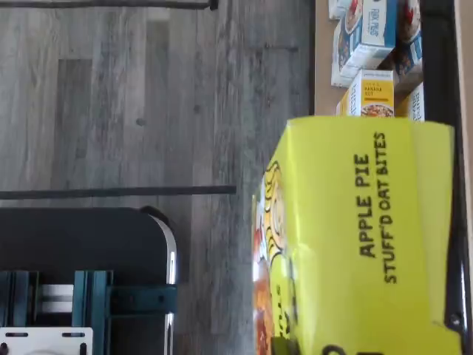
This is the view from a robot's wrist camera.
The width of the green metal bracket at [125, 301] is 4.0 centimeters.
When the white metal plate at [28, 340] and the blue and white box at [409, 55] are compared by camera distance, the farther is the blue and white box.
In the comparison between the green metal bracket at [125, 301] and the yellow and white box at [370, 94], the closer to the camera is the green metal bracket.
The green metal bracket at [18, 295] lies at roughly 61.4 centimeters from the camera.
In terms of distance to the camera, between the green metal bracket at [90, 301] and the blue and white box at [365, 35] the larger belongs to the blue and white box.
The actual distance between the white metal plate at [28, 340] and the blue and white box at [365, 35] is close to 71.7 centimeters.
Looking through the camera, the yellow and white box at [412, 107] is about 83.9 centimeters away.
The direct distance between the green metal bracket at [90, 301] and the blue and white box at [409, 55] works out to 69.2 centimeters.
